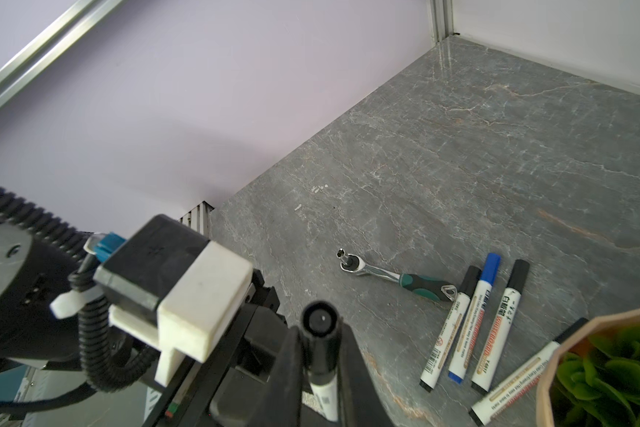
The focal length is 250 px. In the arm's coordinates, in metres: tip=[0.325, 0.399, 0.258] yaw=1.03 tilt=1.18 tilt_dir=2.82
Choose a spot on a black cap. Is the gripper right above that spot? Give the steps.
Black cap: pixel (322, 345)
Spot straight below the gripper: (418, 380)
Gap right in the picture ≈ 0.012 m (as if seen from straight overhead; perspective puts the point's pixel left of the landing spot)
Gap up in the picture ≈ -0.004 m
Picture right, in the arm's axes = (cos(yaw), sin(yaw)) = (cos(1.03), sin(1.03)) = (0.515, 0.857)
Picture up, in the arm's axes = (-sin(yaw), cos(yaw)) = (-0.857, 0.515)
Move = gap right × picture right + gap up × picture up = 0.012 × (0.515, 0.857) + (-0.004) × (-0.857, 0.515) = (0.010, 0.008) m
Target = tip + move = (0.325, 0.399) + (0.010, 0.008) = (0.335, 0.407) m
Distance to move = √(0.010² + 0.008²) = 0.013 m
Lined up (within 0.02 m)? 0.013 < 0.02, so yes
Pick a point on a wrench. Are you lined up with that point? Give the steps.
Wrench: pixel (399, 279)
Spot straight below the gripper: (418, 380)
Gap right in the picture ≈ 0.005 m (as if seen from straight overhead; perspective puts the point's pixel left of the landing spot)
Gap up in the picture ≈ 0.101 m
Picture right, in the arm's axes = (cos(yaw), sin(yaw)) = (cos(1.03), sin(1.03)) = (0.515, 0.857)
Picture up, in the arm's axes = (-sin(yaw), cos(yaw)) = (-0.857, 0.515)
Move = gap right × picture right + gap up × picture up = 0.005 × (0.515, 0.857) + 0.101 × (-0.857, 0.515) = (-0.084, 0.056) m
Target = tip + move = (0.325, 0.399) + (-0.084, 0.056) = (0.241, 0.455) m
Distance to move = √((-0.084)² + 0.056²) = 0.101 m
Lined up (within 0.02 m)? 0.101 ≥ 0.02, so no
